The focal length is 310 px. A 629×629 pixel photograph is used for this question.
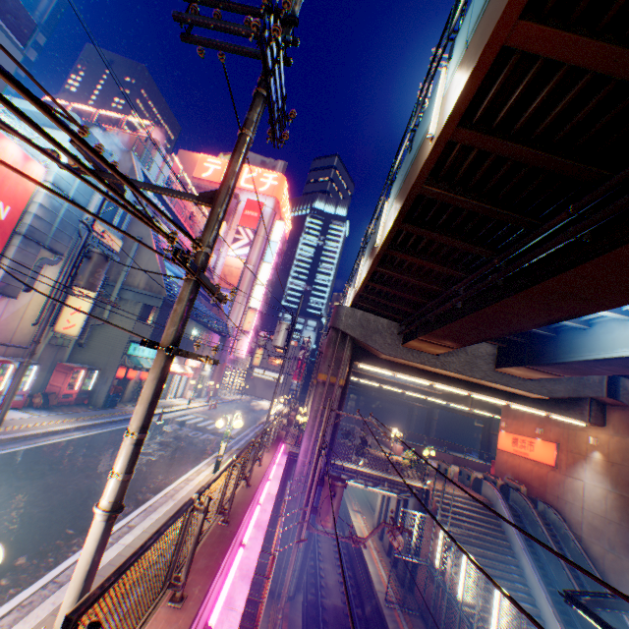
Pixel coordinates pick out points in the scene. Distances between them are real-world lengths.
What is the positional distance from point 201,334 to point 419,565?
25.5m

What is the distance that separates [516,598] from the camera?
1536 centimetres

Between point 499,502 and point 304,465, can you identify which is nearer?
point 304,465

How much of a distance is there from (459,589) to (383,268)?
14878mm

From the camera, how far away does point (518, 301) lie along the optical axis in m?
8.68

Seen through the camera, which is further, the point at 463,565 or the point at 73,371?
the point at 73,371

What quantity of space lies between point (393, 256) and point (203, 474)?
10.8 metres

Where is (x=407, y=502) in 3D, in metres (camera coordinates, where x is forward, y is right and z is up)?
(22.75, 6.72, -13.61)

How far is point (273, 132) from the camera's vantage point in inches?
205

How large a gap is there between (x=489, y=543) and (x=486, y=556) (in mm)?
969

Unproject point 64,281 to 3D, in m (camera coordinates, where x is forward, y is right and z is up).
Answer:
(12.43, -9.89, 1.30)

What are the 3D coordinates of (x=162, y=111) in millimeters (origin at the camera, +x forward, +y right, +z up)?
(66125, -31926, 42671)

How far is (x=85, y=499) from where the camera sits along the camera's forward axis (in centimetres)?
844

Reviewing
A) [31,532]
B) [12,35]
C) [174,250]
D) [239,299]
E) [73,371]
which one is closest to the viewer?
[174,250]

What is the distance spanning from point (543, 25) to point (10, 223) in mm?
16967

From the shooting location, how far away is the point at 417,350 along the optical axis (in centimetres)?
1814

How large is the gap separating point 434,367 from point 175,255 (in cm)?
1734

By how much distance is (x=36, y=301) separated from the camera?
47.5ft

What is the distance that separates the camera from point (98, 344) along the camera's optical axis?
19172mm

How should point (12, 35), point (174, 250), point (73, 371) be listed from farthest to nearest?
point (73, 371) → point (12, 35) → point (174, 250)

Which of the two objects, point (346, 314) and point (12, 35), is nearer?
point (12, 35)

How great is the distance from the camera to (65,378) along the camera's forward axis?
53.9ft

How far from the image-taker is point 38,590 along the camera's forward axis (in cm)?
527
